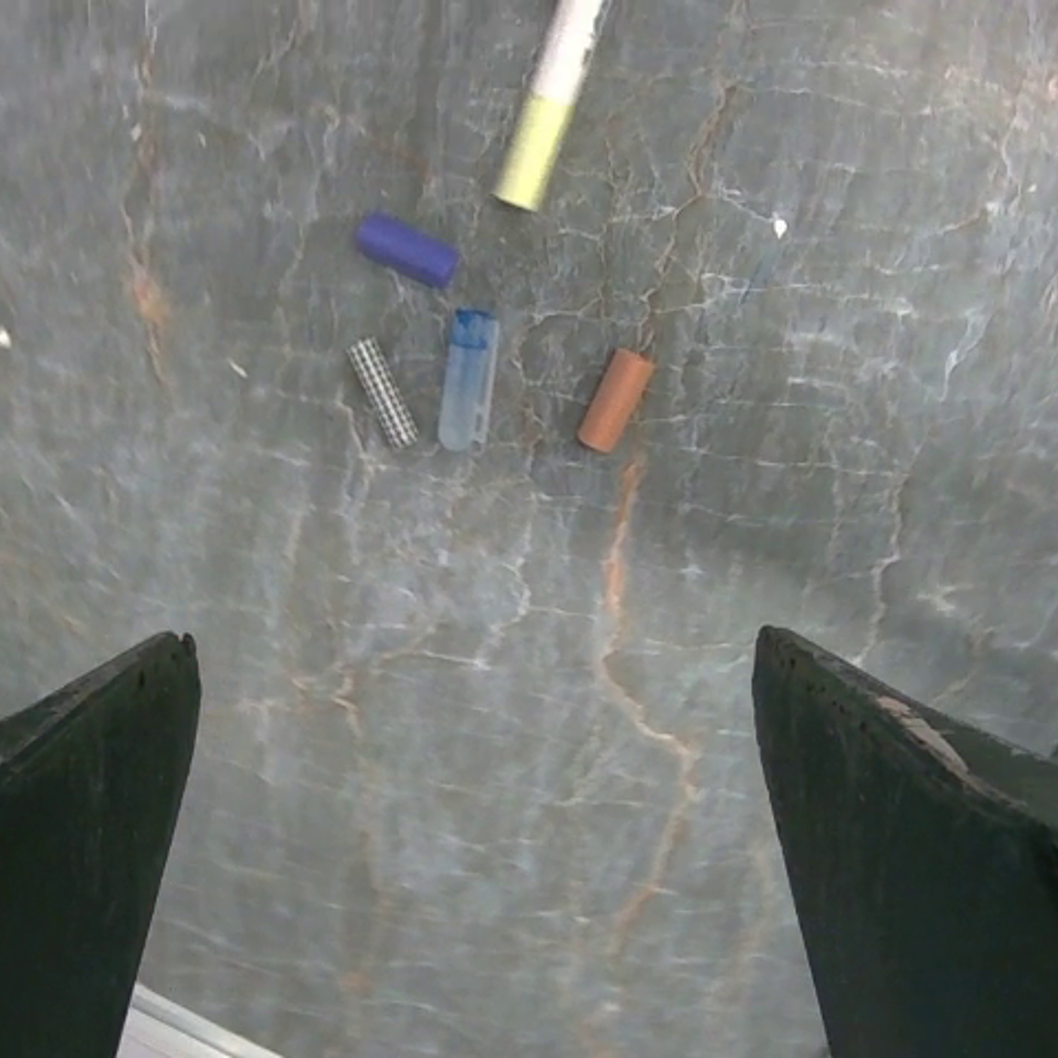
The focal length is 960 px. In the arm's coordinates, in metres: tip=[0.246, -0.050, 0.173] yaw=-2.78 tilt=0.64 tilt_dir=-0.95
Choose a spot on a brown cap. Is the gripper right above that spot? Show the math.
Brown cap: at (629, 373)
Spot straight below the gripper: (573, 458)
Error right in the picture ≈ 0.017 m
Error up in the picture ≈ 0.029 m
Picture right, in the arm's axes = (cos(yaw), sin(yaw)) = (cos(-2.78), sin(-2.78)) = (-0.935, -0.354)
Picture up, in the arm's axes = (-sin(yaw), cos(yaw)) = (0.354, -0.935)
Move = error right × picture right + error up × picture up = 0.017 × (-0.935, -0.354) + 0.029 × (0.354, -0.935) = (-0.006, -0.033) m
New position = tip + move = (0.246, -0.050) + (-0.006, -0.033) = (0.240, -0.083) m
Distance to move = √((-0.006)² + (-0.033)²) = 0.034 m
Lined up (within 0.02 m)? 0.034 ≥ 0.02, so no
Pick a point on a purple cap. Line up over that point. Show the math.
Purple cap: at (395, 243)
Spot straight below the gripper: (573, 458)
Error right in the picture ≈ -0.053 m
Error up in the picture ≈ 0.067 m
Picture right, in the arm's axes = (cos(yaw), sin(yaw)) = (cos(-2.78), sin(-2.78)) = (-0.935, -0.354)
Picture up, in the arm's axes = (-sin(yaw), cos(yaw)) = (0.354, -0.935)
Move = error right × picture right + error up × picture up = -0.053 × (-0.935, -0.354) + 0.067 × (0.354, -0.935) = (0.073, -0.044) m
New position = tip + move = (0.246, -0.050) + (0.073, -0.044) = (0.319, -0.094) m
Distance to move = √(0.073² + (-0.044)²) = 0.085 m
Lined up before the move (within 0.02 m)? 0.085 ≥ 0.02, so no
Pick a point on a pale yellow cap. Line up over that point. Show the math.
Pale yellow cap: at (543, 115)
Spot straight below the gripper: (573, 458)
Error right in the picture ≈ -0.010 m
Error up in the picture ≈ 0.102 m
Picture right, in the arm's axes = (cos(yaw), sin(yaw)) = (cos(-2.78), sin(-2.78)) = (-0.935, -0.354)
Picture up, in the arm's axes = (-sin(yaw), cos(yaw)) = (0.354, -0.935)
Move = error right × picture right + error up × picture up = -0.010 × (-0.935, -0.354) + 0.102 × (0.354, -0.935) = (0.045, -0.092) m
New position = tip + move = (0.246, -0.050) + (0.045, -0.092) = (0.291, -0.142) m
Distance to move = √(0.045² + (-0.092)²) = 0.102 m
Lined up before the move (within 0.02 m)? 0.102 ≥ 0.02, so no
